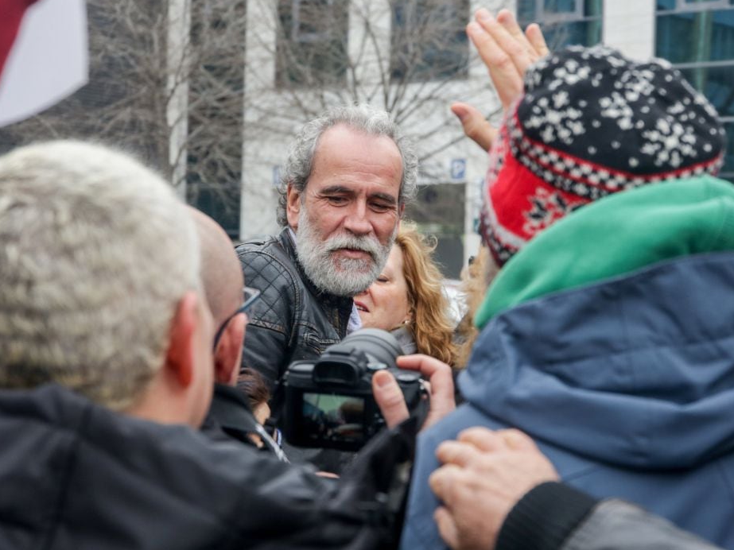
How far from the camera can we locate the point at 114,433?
1301 mm

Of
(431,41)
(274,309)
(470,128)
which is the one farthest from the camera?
(431,41)

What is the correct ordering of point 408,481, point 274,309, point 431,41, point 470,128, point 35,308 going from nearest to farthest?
point 35,308 → point 408,481 → point 470,128 → point 274,309 → point 431,41

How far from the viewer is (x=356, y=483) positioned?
1517 mm

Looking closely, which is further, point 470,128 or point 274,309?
point 274,309

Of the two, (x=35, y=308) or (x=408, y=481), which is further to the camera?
(x=408, y=481)

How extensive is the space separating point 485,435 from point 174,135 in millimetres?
21379

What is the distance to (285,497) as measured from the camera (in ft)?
4.47

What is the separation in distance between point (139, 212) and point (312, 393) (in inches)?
28.7

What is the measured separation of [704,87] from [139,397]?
24.8 metres

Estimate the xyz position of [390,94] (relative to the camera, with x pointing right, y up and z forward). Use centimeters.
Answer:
(48, 373, 2116)

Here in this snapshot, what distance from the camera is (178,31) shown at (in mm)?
20078

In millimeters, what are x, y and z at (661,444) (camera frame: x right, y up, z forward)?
(426, -246, 1474)

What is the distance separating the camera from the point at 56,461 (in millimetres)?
1280

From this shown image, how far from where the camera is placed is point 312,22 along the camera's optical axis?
803 inches

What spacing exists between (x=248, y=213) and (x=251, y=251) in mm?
24256

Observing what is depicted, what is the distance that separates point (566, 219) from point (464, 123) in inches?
21.4

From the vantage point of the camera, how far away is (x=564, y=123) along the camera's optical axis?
1.62 meters

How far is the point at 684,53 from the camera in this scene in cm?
2431

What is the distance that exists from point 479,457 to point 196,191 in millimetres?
22215

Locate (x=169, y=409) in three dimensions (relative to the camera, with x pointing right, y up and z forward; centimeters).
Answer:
(-28, -19, 147)

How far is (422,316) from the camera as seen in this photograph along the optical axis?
4.75 m

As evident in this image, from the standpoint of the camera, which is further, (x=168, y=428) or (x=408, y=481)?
(x=408, y=481)
